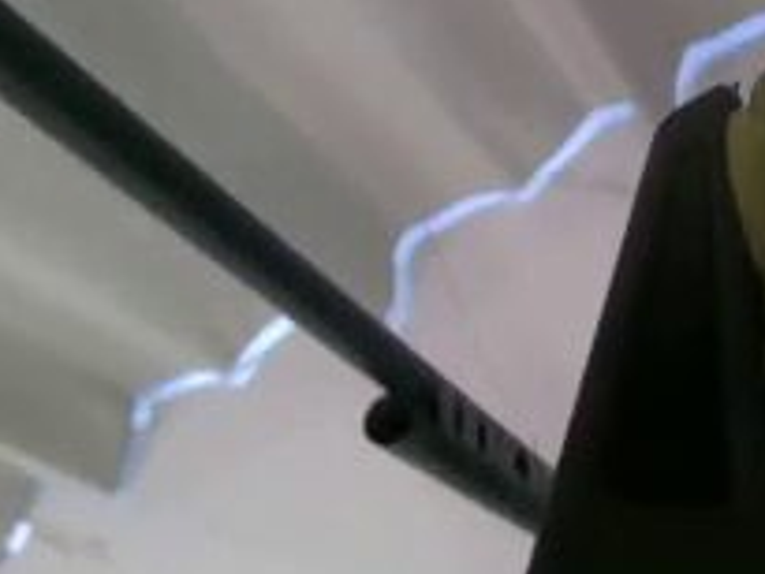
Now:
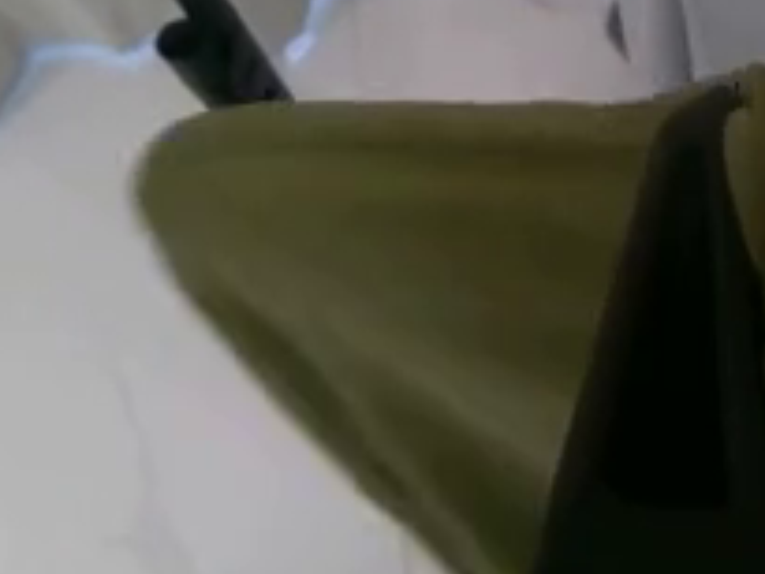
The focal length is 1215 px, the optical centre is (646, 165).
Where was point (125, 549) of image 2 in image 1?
out of view
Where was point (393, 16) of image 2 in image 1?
[480, 250]
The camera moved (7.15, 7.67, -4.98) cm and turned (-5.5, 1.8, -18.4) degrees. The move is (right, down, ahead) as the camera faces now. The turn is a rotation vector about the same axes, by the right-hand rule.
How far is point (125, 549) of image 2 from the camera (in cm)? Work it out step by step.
Same point in image 1: out of view, so can't triangulate
Depth by eye ≈ 123.3 cm
